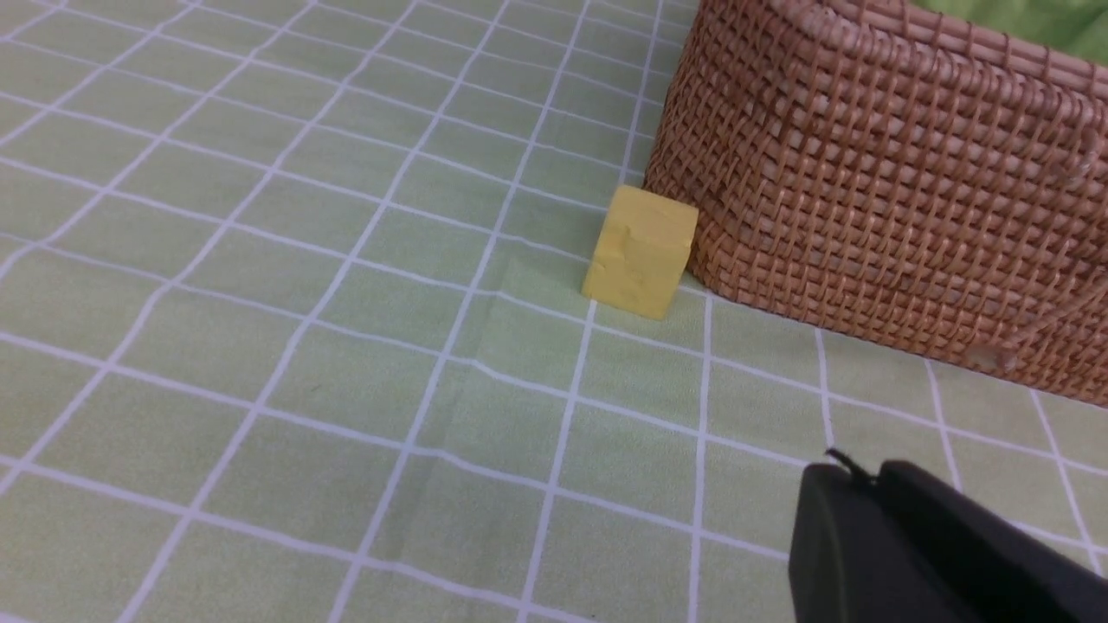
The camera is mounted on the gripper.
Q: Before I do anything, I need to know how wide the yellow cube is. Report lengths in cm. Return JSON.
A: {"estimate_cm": 3.4}
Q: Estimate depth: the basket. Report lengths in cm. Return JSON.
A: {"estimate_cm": 28.1}
